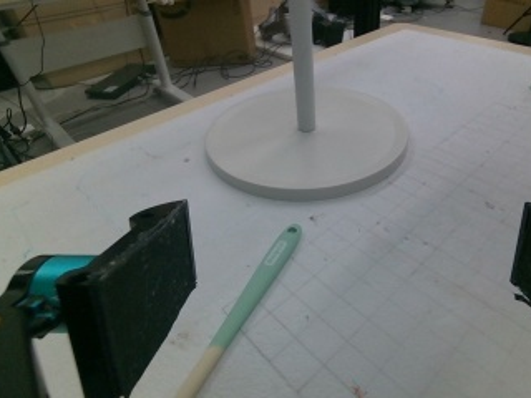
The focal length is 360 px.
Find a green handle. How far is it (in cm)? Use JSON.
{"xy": [281, 251], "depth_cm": 25.6}
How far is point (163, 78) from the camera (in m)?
1.80
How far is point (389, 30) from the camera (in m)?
0.67
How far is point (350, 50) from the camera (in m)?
0.59
